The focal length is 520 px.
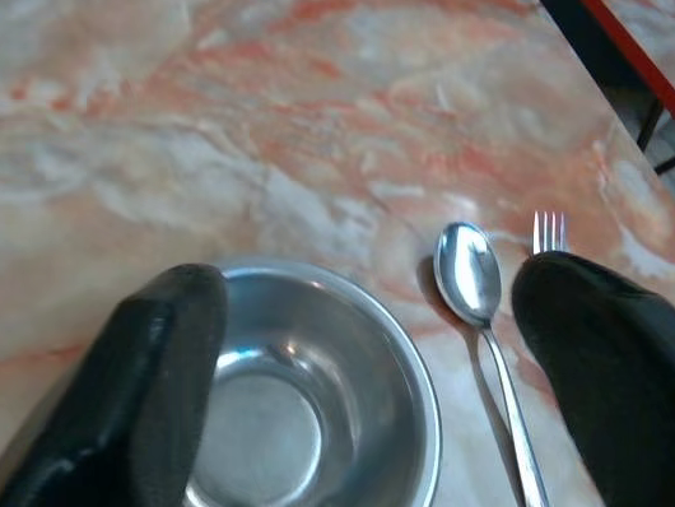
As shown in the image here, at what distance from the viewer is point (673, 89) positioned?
1.704 feet

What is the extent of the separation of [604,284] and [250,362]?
17.3 cm

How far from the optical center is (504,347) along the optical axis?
278mm

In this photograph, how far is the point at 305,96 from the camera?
0.357 metres

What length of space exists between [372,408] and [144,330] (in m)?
0.164

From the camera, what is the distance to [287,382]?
0.759 ft

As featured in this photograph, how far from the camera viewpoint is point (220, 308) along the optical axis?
0.099m

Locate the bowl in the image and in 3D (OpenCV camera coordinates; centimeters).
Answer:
[306,409], at (-1.4, 6.9, 22.8)

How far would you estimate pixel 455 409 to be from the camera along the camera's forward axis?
0.248 m

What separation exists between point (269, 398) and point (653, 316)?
17.9 cm

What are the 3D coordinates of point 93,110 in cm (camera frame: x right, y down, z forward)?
(-14.4, -8.5, 30.1)

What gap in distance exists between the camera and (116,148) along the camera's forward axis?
28.9 centimetres

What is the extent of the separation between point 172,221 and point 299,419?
0.401 feet

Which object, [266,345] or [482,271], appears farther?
[482,271]

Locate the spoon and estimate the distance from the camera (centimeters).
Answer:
[474,278], 27.9 centimeters

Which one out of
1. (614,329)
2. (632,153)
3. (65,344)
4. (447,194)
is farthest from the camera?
(632,153)

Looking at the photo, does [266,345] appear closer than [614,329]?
No

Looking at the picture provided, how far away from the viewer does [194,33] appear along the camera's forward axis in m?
0.368

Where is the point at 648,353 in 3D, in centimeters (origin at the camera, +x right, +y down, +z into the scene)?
(4.1, 1.3, 6.8)
